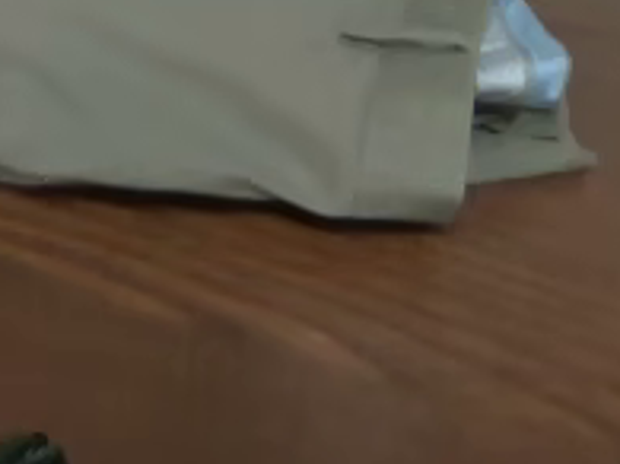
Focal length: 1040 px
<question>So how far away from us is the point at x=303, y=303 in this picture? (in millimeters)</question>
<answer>~350 millimeters</answer>
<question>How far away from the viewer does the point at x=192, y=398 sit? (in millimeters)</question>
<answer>~316 millimeters</answer>
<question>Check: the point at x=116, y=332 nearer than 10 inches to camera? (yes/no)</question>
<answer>no</answer>
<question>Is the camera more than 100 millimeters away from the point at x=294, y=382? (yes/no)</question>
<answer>yes</answer>
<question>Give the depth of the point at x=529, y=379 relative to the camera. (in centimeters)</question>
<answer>~33.6 centimeters</answer>
